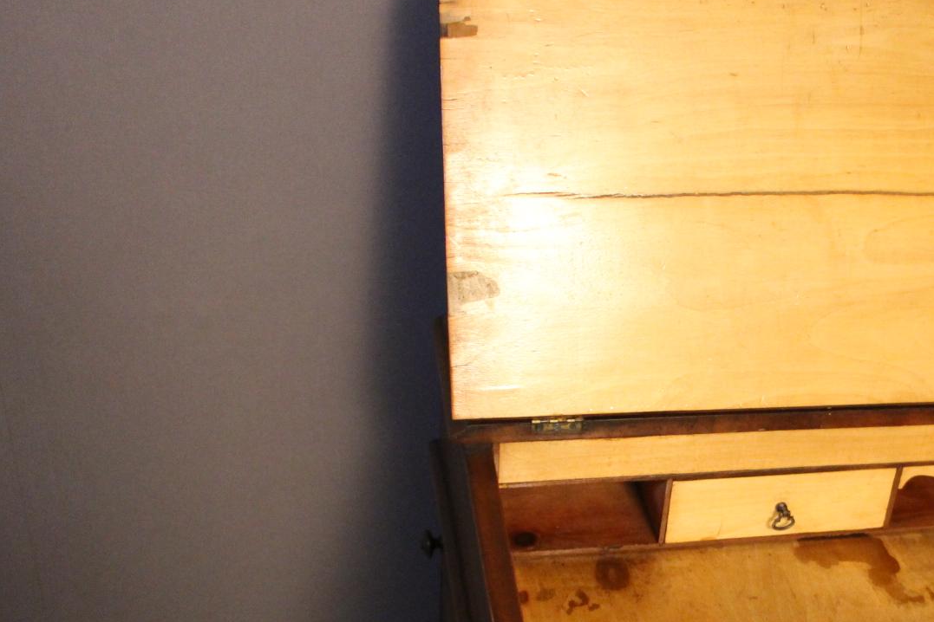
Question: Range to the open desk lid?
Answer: The open desk lid appears at a camera distance of 1.32 metres.

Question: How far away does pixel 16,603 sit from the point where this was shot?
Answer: From where the picture was taken, pixel 16,603 is about 1.58 metres away.

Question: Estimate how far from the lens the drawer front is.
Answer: The depth of the drawer front is 1.39 metres.

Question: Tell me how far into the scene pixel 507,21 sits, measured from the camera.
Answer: The distance from the camera to pixel 507,21 is 1.23 metres.

